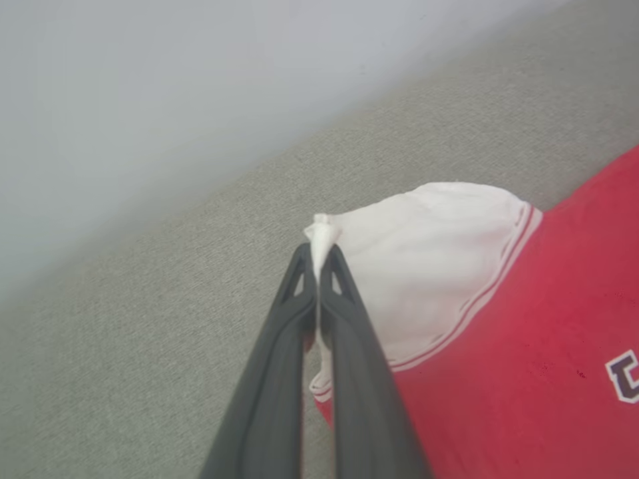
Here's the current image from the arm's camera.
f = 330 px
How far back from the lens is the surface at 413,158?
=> approx. 290 mm
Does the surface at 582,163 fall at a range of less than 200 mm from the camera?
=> no
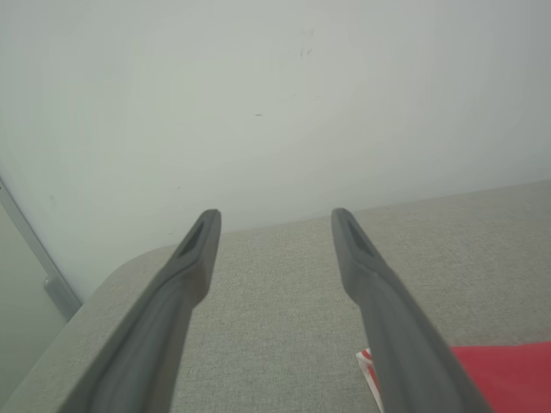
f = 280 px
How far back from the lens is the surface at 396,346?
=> approx. 60 mm
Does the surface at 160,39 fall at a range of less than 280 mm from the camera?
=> no
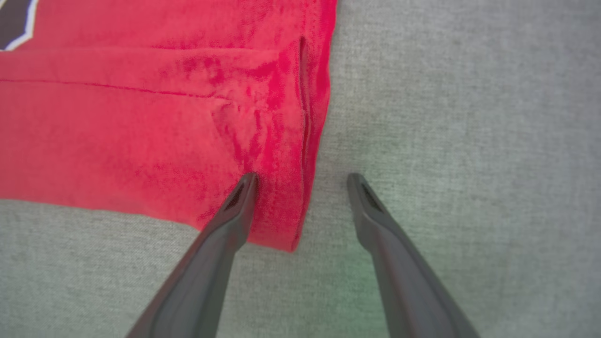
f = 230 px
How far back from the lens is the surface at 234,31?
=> approx. 98 mm
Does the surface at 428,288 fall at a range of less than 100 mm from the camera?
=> yes
